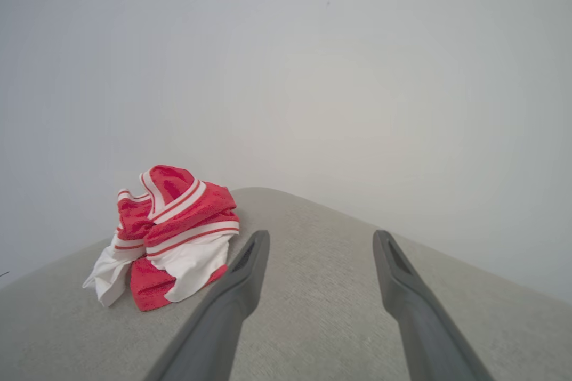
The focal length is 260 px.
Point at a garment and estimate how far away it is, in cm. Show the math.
Position in the image: (170, 234)
Edges: (141, 311), (193, 175)
Apparent size = sqrt((193 - 141)^2 + (311 - 175)^2) = 146 px
Actual size ≈ 16.4 cm
Depth = focal length * actual size / apparent size = 260 * 16.4 / 146 = 29.2 cm
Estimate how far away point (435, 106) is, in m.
0.440
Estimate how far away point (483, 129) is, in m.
0.408
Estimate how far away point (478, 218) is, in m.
0.454
